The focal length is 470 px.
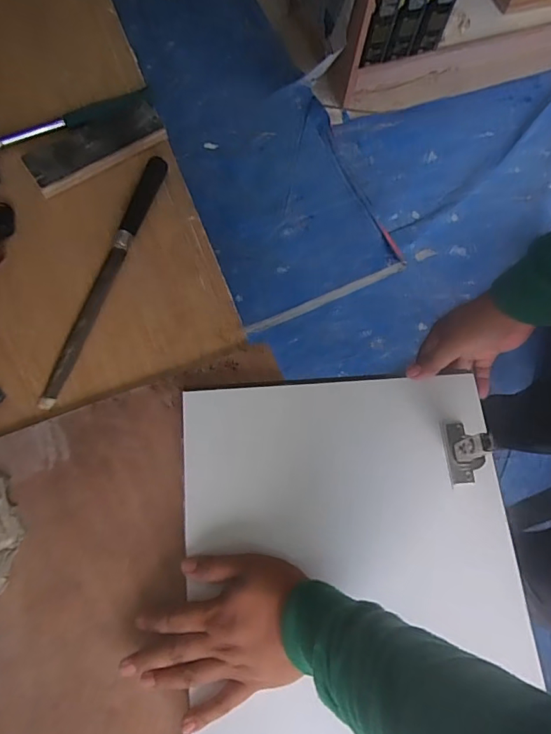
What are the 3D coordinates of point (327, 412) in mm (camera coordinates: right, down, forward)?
(55, 48, 501)

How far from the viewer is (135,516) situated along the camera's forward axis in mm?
471

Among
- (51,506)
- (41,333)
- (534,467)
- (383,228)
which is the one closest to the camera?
(51,506)

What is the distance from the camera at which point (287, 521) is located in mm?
465

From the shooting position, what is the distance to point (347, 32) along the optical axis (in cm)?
122.5

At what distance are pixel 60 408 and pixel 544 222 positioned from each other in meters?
1.414

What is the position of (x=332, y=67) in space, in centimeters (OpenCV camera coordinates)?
(15.9, -83.5, 132.3)

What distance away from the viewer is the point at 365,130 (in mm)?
1441

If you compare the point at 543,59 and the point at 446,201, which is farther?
the point at 543,59

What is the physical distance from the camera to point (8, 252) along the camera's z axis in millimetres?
561

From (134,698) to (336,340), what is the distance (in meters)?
0.923

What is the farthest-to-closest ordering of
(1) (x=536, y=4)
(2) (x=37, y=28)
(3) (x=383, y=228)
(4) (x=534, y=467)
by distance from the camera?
(1) (x=536, y=4)
(3) (x=383, y=228)
(4) (x=534, y=467)
(2) (x=37, y=28)

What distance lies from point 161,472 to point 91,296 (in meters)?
0.224

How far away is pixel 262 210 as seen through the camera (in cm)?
134.2

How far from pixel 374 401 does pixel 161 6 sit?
65.86 inches

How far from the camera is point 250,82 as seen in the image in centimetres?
148.5

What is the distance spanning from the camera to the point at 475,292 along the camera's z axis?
1295 mm

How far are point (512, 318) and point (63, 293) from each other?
484mm

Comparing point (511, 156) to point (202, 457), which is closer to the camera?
point (202, 457)

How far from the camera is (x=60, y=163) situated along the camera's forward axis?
23.00 inches

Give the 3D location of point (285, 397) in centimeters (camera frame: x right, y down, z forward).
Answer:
(1.0, 3.2, 49.9)

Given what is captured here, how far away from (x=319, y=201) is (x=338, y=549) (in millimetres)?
1114
